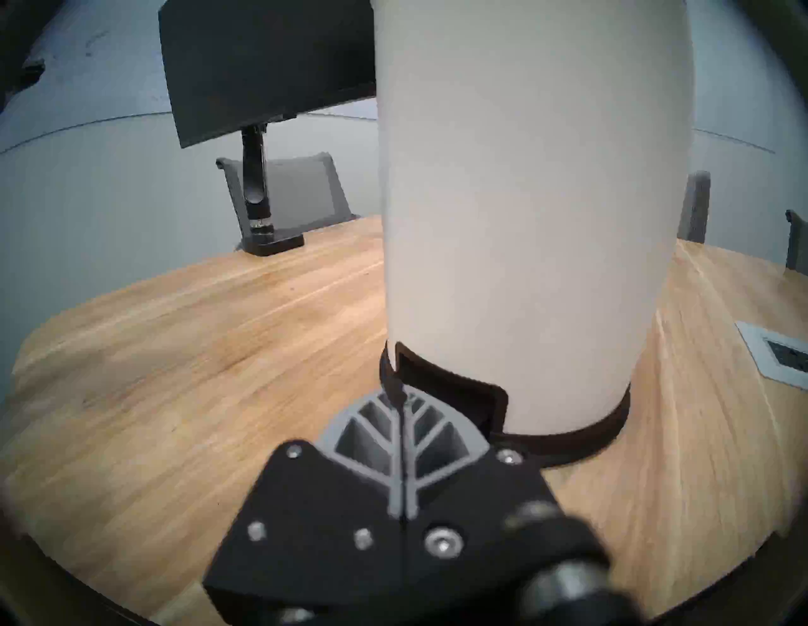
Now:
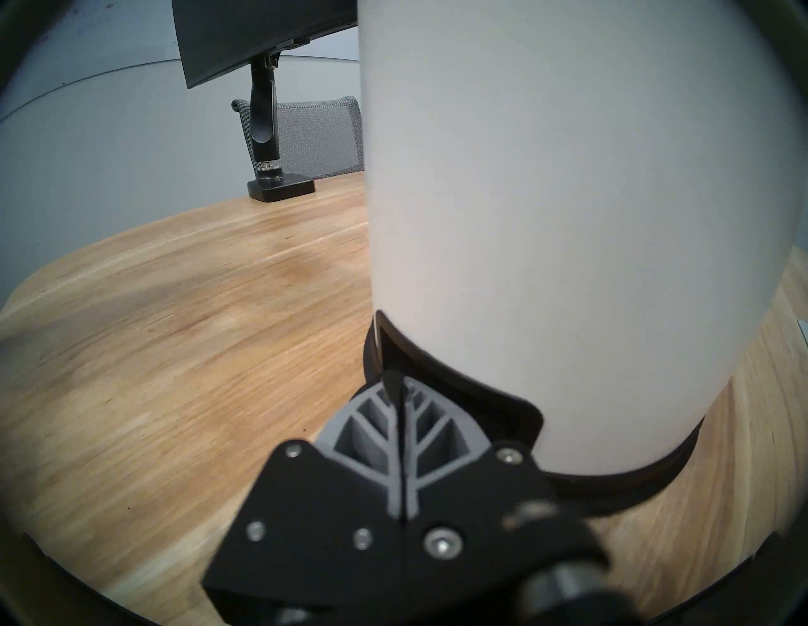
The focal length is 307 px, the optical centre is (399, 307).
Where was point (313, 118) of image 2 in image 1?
[293, 174]
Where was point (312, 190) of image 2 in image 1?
[302, 243]
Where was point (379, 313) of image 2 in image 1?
[399, 341]
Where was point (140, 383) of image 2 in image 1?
[199, 413]
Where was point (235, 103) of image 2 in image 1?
[220, 161]
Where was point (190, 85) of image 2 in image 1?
[183, 145]
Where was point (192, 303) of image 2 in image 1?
[224, 347]
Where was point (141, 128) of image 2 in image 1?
[122, 181]
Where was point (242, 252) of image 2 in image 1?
[256, 303]
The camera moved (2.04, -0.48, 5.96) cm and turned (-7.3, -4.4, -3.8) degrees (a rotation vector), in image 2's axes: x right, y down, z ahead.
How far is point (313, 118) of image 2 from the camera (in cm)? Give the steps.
Match in image 1: (293, 174)
Lens distortion: too large to triangulate
Depth ≈ 96.8 cm
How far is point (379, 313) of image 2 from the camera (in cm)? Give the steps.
Match in image 1: (399, 341)
Lens distortion: small
Corrected for the turn = (399, 341) rotated by (7.3, 4.4, 3.8) degrees = (422, 303)
Parallax in x = 422 − 379 = 43 px
Pixels from centre = 422 − 399 = 23 px
Depth = (focal length × move right − pixels from centre × move ahead) ÷ parallax = (307 × 2.04 − 23 × 5.96) ÷ 43 = (626.28 − 137.08) ÷ 43 = 489.2 ÷ 43 = 11.4 cm
